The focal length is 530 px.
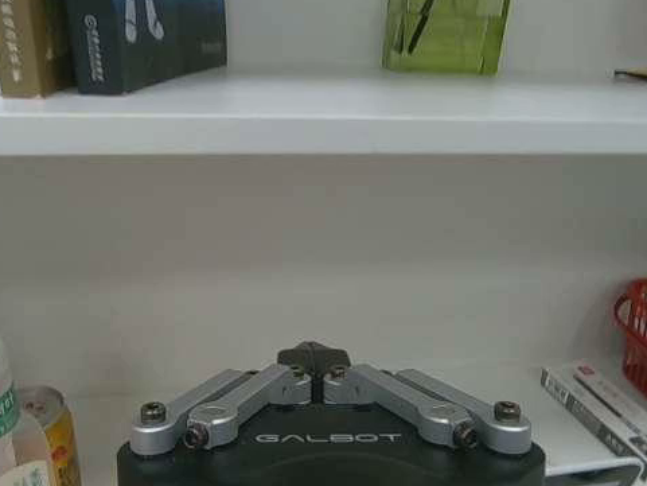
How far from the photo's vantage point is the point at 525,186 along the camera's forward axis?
564 mm

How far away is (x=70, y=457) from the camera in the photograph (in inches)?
16.51

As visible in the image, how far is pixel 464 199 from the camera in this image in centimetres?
55.3

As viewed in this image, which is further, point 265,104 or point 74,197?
point 74,197

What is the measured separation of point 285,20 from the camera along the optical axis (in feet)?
1.447

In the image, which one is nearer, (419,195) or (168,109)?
(168,109)

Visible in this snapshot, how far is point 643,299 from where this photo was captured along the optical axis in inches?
23.65

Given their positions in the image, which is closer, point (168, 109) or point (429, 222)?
point (168, 109)

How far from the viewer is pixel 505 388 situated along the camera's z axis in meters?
0.622

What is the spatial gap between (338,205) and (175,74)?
23.2cm

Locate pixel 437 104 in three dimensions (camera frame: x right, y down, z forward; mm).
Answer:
(61, -75, 289)

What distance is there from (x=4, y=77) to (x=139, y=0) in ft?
0.267

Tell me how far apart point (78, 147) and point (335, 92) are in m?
0.155

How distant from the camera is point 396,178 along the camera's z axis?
0.526m

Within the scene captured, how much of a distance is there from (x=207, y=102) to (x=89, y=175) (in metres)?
0.245

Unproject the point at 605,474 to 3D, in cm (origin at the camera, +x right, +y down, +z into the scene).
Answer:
(12.6, 10.4, 24.7)

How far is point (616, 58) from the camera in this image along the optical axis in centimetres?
53.2
